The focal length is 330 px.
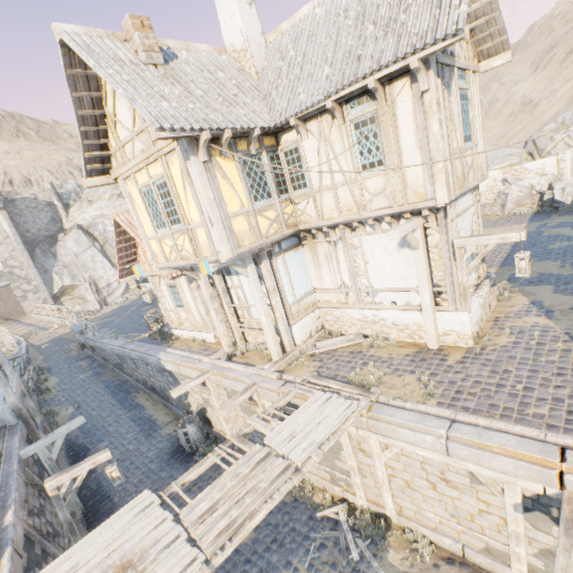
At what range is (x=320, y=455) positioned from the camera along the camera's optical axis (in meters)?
6.51

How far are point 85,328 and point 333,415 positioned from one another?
19.5 metres

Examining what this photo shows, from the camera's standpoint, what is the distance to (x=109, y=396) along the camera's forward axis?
17.9m

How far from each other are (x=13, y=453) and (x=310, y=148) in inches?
506

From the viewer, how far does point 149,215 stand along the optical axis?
1045cm

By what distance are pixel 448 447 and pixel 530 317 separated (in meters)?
5.69

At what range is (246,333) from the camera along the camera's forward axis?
13330mm

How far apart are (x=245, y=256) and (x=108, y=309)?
962 inches

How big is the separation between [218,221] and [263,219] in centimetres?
153

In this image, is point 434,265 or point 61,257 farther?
point 61,257

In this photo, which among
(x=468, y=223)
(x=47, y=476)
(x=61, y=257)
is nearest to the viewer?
(x=468, y=223)

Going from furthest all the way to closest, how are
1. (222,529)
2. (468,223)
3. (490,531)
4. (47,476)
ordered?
1. (47,476)
2. (468,223)
3. (490,531)
4. (222,529)

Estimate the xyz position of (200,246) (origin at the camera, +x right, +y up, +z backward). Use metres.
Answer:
(-2.34, 1.07, -9.33)

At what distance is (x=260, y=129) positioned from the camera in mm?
9159

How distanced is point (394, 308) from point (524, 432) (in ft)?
16.2

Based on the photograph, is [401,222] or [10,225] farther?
[10,225]

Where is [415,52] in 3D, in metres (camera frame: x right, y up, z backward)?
(2.55, 4.59, -6.76)

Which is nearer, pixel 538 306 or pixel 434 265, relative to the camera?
pixel 434 265

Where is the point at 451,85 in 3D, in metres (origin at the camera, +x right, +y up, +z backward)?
(3.89, 4.68, -7.97)

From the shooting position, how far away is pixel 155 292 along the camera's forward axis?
668 inches

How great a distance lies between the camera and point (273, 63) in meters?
10.7

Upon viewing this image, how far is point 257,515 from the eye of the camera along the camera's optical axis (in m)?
5.64

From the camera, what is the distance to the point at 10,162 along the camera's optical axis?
251 feet
